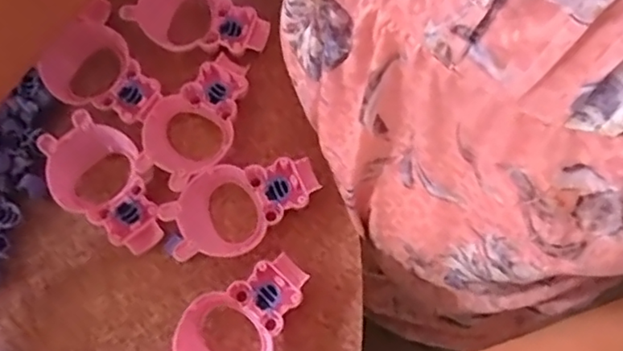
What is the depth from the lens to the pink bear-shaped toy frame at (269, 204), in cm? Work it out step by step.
Edges: (159, 218), (318, 180)
Real size across the line of sight ≈ 11.1 cm
Size in the image = √((318 − 159)² + (218 − 180)²) = 163 px
Focal length ≈ 570 px
Distance from the camera = focal length × real size ÷ size in the image = 570 × 11.1 ÷ 163 = 38.8 cm
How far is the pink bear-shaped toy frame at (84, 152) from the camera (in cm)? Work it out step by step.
Edges: (72, 115), (160, 239)
Real size across the line of sight ≈ 10.4 cm
Size in the image = √((160 − 72)² + (239 − 115)²) = 152 px
Distance from the camera = focal length × real size ÷ size in the image = 570 × 10.4 ÷ 152 = 39.0 cm
